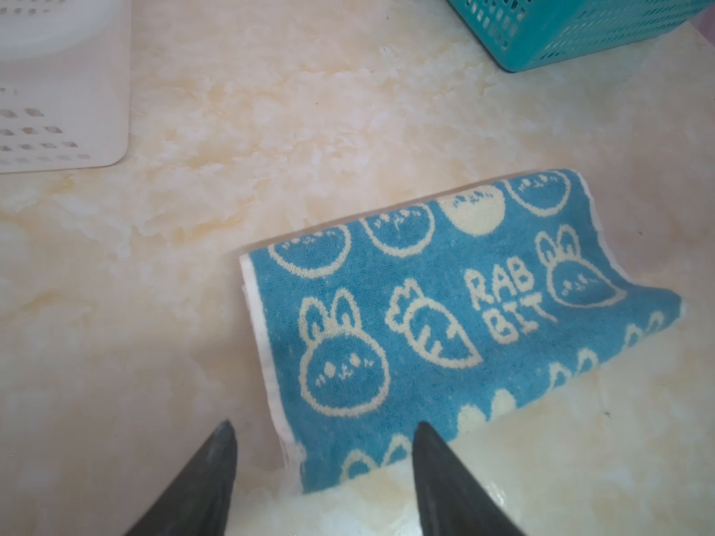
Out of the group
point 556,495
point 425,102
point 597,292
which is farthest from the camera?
point 425,102

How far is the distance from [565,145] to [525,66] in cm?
8.6

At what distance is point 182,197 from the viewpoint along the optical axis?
19.2 cm

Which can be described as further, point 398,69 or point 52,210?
point 398,69

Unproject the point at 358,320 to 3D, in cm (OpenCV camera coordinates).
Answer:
(-0.1, 2.9, 18.1)

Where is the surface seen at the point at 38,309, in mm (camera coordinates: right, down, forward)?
(-179, 22, 148)

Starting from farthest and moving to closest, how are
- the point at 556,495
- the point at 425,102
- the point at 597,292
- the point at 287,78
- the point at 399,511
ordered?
the point at 425,102 → the point at 287,78 → the point at 597,292 → the point at 556,495 → the point at 399,511

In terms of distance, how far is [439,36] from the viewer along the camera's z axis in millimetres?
321

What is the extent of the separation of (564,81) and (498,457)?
13.83 inches

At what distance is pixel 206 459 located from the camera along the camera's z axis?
0.073 metres

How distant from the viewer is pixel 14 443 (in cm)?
12.7

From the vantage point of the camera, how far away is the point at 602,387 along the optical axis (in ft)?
0.730

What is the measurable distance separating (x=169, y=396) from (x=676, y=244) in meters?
0.406

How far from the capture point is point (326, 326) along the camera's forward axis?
173 mm

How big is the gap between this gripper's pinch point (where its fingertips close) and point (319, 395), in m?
0.065

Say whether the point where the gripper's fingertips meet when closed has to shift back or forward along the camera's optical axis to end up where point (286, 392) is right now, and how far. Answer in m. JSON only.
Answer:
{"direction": "forward", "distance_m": 0.059}

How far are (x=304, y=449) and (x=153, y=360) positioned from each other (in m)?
0.096

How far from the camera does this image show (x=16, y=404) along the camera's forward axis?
5.21 inches

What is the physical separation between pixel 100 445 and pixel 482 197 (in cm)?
26.8

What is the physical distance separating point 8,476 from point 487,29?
1.539 feet

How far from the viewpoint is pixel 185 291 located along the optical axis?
0.566 ft

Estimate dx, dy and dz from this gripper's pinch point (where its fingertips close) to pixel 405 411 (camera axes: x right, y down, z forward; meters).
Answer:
(0.035, 0.017, 0.061)

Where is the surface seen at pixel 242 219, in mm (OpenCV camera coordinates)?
(-80, -31, 198)

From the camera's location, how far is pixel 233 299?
17.9 centimetres

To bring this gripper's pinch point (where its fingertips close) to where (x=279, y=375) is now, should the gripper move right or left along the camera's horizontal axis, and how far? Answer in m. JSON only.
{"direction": "left", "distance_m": 0.030}

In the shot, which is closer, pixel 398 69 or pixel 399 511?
pixel 399 511
